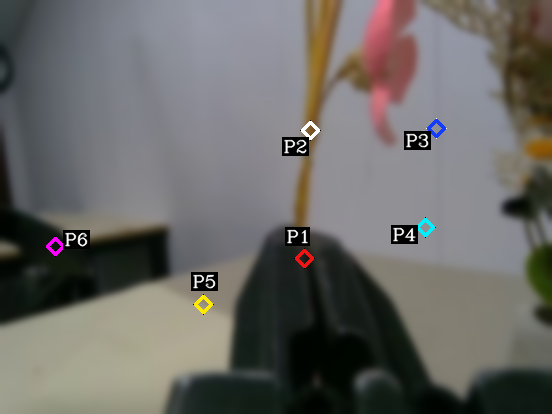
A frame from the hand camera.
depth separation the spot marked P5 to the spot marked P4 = 10.8 centimeters.
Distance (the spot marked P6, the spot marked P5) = 40.1 centimeters.
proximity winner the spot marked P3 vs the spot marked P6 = The spot marked P6.
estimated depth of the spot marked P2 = 9.5 centimeters.
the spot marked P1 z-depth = 7.4 centimeters.
